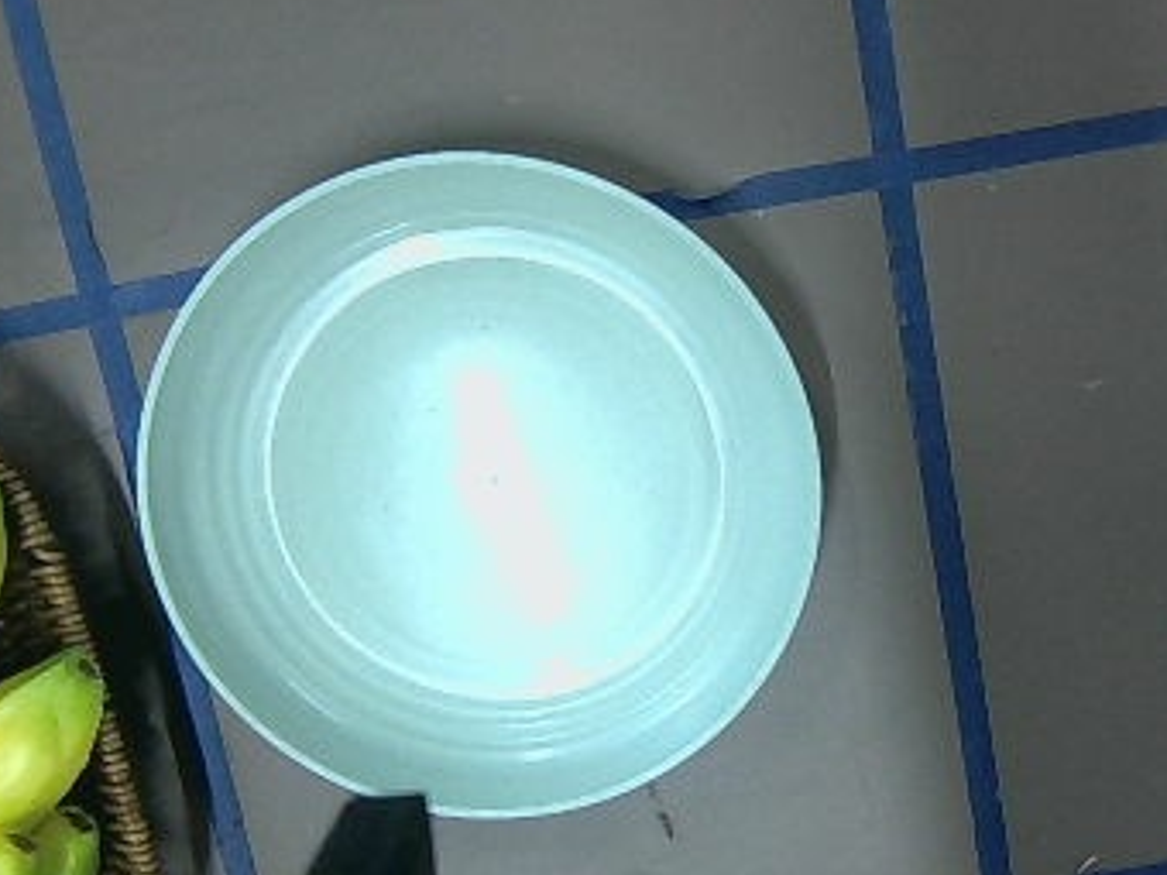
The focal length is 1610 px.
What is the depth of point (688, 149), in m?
0.465
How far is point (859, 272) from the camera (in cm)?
47.3
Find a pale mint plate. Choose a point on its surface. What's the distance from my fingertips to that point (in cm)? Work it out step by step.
Where the fingertips would meet: at (914, 823), depth ~ 15.9 cm
Pale mint plate: at (478, 440), depth ~ 47.6 cm
Forward = object depth - fingertip depth = 47.6 - 15.9 = 31.7 cm
Right of the fingertips ~ -10.6 cm
Down from the fingertips ~ -3.6 cm
Total distance = sqrt(forward**2 + right**2 + down**2) = sqrt(31.7**2 + (-10.6)**2 + (-3.6)**2) = 33.6 cm
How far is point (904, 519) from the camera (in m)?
0.489
